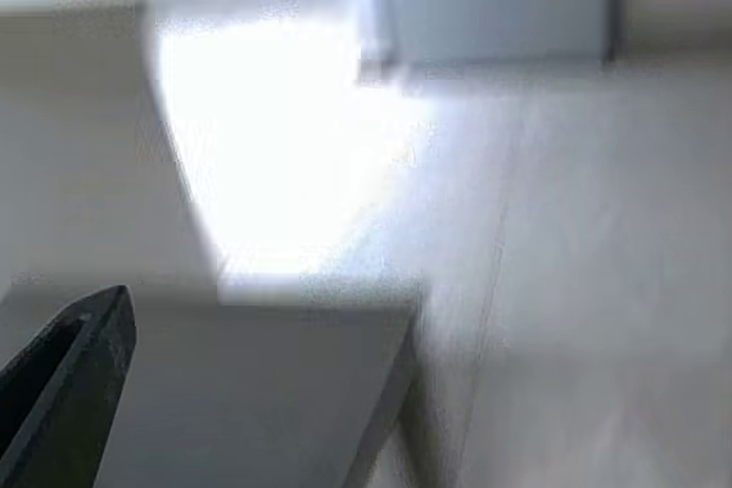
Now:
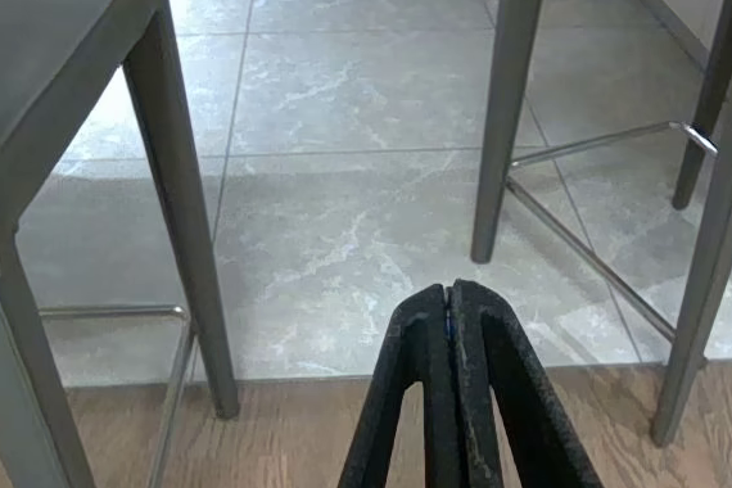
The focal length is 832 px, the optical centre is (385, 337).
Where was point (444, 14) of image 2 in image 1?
[724, 146]
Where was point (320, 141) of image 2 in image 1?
[579, 312]
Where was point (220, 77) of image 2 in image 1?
[481, 227]
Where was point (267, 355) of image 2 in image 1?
out of view
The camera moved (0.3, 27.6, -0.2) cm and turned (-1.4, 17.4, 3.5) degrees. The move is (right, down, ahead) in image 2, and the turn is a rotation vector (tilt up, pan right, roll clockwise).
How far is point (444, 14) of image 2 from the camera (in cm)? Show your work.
Match in image 1: (724, 146)
Lens distortion: small
Corrected for the turn = (724, 146) rotated by (1.4, -17.4, -3.5) degrees = (444, 127)
Shift in y = 127 − 14 = 113 px
Pixels from centre = 127 − 337 = -210 px
Depth = (focal length × move down − pixels from centre × move ahead) ÷ shift = (832 × 27.6 − (-210) × (-0.2)) ÷ 113 = (22963.2 − 42) ÷ 113 = 22921.2 ÷ 113 = 202.8 cm
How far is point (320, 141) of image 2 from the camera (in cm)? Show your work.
Match in image 1: (579, 312)
Lens distortion: small
Corrected for the turn = (579, 312) rotated by (1.4, -17.4, -3.5) degrees = (321, 288)
Shift in y = 288 − 141 = 147 px
Pixels from centre = 288 − 337 = -49 px
Depth = (focal length × move down − pixels from centre × move ahead) ÷ shift = (832 × 27.6 − (-49) × (-0.2)) ÷ 147 = (22963.2 − 9.8) ÷ 147 = 22953.4 ÷ 147 = 156.1 cm
